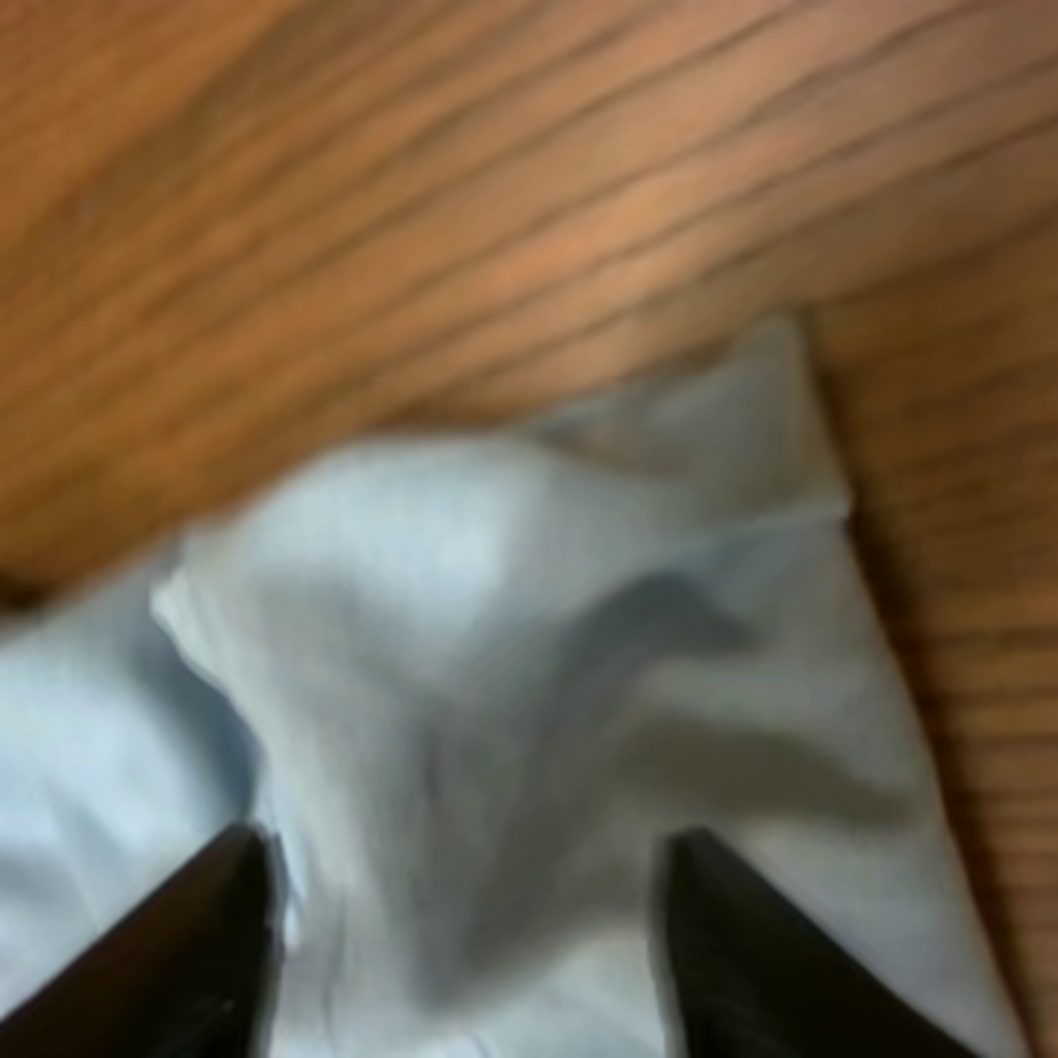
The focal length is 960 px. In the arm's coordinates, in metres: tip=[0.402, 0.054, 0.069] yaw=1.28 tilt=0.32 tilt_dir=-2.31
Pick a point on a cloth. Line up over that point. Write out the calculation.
Cloth: pixel (504, 659)
Where the gripper would land: (588, 618)
Gap right in the image ≈ -0.015 m
Gap up in the image ≈ -0.010 m
Image right, in the arm's axes = (cos(yaw), sin(yaw)) = (cos(1.28), sin(1.28)) = (0.287, 0.958)
Image up, in the arm's axes = (-sin(yaw), cos(yaw)) = (-0.958, 0.287)
Move = gap right · image right + gap up · image up = -0.015 · (0.287, 0.958) + (-0.010) · (-0.958, 0.287) = (0.005, -0.017) m
Goal = tip + move = (0.402, 0.054) + (0.005, -0.017) = (0.407, 0.037) m
Length of the move = √(0.005² + (-0.017)²) = 0.018 m
Lined up before moving (within 0.02 m)? 0.018 < 0.02, so yes
